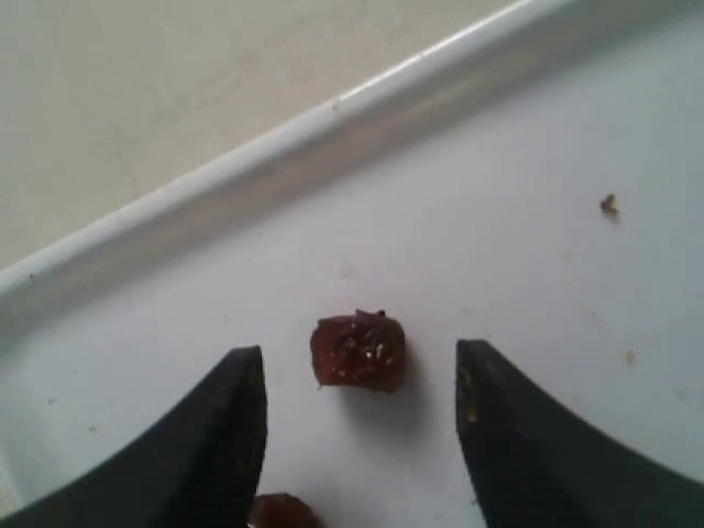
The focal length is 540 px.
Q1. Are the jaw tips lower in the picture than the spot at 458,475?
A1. no

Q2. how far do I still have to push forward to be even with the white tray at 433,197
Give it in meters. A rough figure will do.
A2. 0.04

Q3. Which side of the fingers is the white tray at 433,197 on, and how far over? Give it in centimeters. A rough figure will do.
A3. right by 2

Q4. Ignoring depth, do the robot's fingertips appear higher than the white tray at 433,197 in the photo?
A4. no

